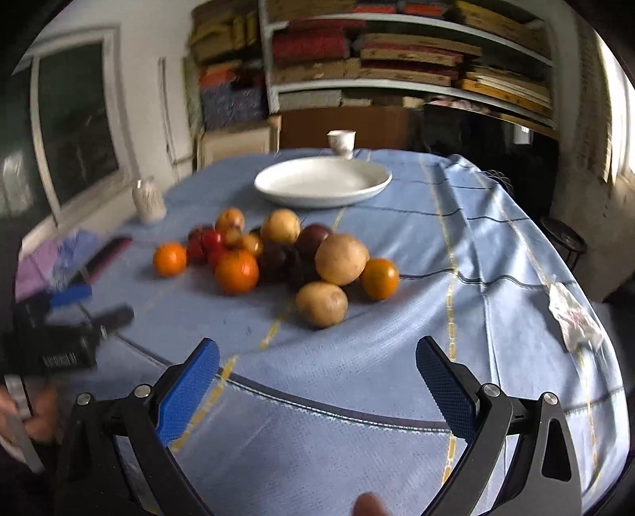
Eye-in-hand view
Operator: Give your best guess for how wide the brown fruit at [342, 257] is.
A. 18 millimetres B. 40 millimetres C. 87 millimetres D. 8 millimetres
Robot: B.
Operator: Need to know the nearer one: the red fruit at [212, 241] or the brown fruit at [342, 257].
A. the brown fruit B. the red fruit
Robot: A.
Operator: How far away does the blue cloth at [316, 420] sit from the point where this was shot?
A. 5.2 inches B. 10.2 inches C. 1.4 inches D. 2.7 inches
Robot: A.
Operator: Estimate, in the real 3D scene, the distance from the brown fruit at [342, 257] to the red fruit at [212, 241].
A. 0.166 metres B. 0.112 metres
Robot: A.
